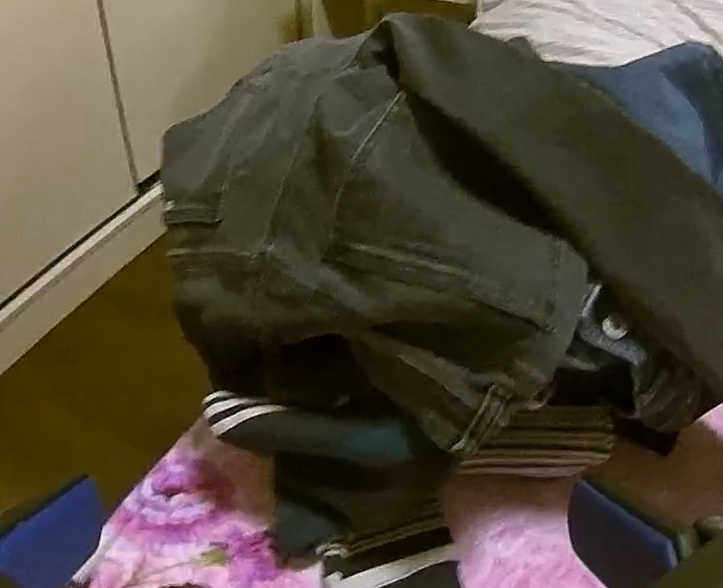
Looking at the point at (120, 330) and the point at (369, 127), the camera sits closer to the point at (369, 127).
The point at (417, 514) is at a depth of 55 centimetres.
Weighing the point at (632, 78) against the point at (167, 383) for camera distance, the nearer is the point at (632, 78).
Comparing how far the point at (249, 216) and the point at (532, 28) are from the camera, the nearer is the point at (249, 216).
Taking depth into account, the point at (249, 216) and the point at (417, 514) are 26 centimetres apart.
